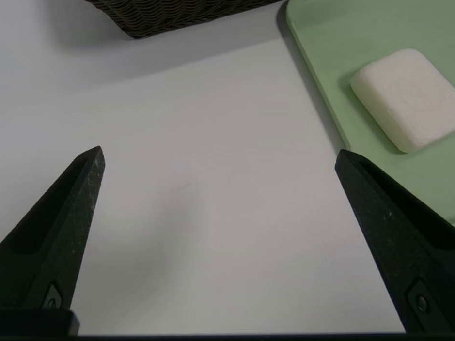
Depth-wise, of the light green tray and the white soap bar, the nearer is the white soap bar.
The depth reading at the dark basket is 30.4 centimeters.
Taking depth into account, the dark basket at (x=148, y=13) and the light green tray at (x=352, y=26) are 21.1 centimeters apart.
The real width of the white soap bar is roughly 6.5 centimeters.
